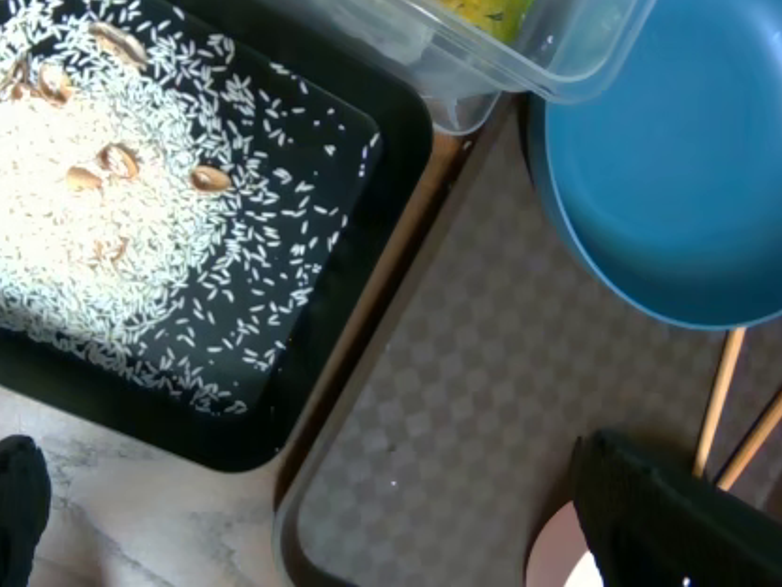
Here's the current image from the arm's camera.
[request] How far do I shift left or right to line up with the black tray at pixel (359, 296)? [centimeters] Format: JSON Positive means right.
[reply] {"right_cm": 2.7}
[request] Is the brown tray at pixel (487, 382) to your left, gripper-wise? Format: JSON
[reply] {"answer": false}
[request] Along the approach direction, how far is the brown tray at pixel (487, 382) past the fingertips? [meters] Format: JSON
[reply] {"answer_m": 0.194}
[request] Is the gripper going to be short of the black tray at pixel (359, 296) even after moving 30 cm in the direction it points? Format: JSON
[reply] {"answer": false}
